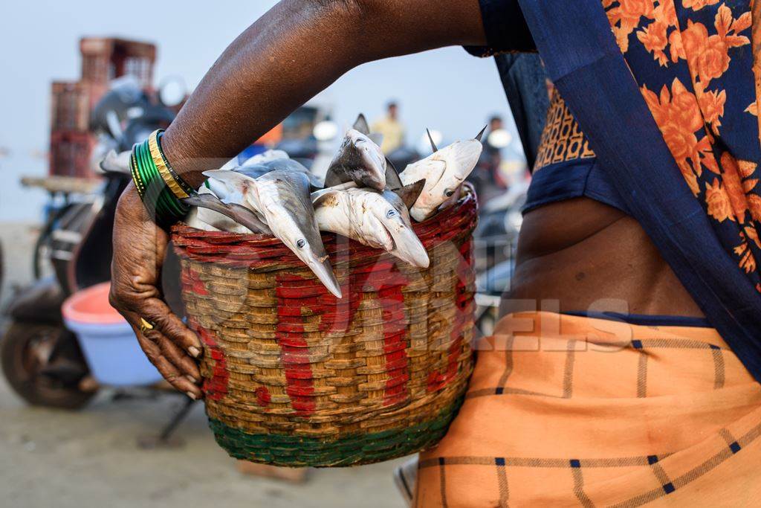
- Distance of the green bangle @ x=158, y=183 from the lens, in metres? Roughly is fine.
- Estimated at 0.97 m.
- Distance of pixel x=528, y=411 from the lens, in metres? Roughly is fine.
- Estimated at 1.03 m.
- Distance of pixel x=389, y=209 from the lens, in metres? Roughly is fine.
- Estimated at 0.89 m.
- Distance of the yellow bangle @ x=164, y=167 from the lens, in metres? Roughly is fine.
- Estimated at 0.96 m.
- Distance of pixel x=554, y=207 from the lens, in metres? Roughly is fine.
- Estimated at 1.07 m.
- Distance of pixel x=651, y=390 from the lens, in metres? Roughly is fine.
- Estimated at 1.00 m.
